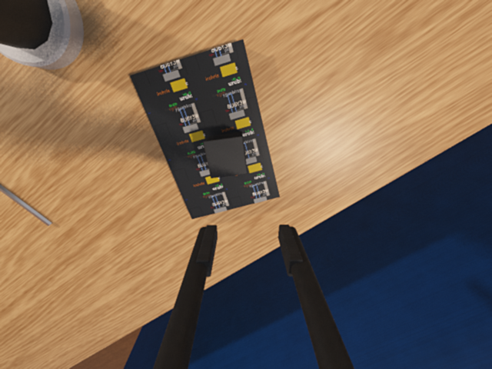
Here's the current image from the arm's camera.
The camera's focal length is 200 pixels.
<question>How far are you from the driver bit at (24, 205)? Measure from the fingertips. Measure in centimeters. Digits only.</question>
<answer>32.0</answer>
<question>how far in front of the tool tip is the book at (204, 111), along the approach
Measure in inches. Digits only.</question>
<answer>4.5</answer>
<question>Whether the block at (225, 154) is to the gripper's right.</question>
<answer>no</answer>
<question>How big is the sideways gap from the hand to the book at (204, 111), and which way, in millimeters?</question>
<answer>left 45</answer>
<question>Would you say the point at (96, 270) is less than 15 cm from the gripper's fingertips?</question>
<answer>no</answer>
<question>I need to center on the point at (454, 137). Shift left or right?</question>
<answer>right</answer>
